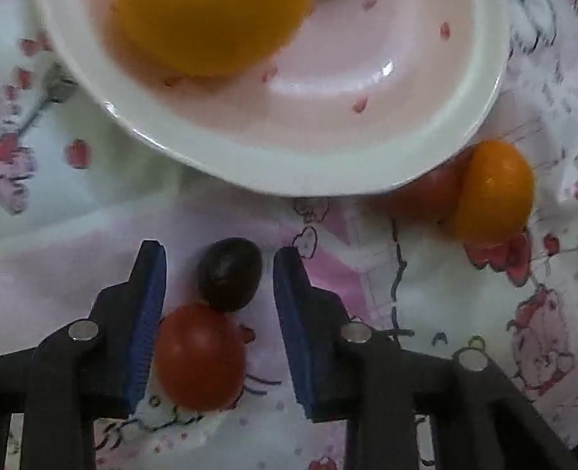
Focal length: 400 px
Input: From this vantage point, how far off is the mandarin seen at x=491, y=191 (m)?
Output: 0.135
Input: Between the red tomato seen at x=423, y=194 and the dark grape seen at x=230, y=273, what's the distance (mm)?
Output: 74
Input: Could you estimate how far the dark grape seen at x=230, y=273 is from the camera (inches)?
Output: 5.0
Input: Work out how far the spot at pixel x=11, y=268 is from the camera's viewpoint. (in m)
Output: 0.115
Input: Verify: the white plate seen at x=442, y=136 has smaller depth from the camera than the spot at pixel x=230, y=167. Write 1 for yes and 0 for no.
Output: 0
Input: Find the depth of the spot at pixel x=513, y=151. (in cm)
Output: 14.0
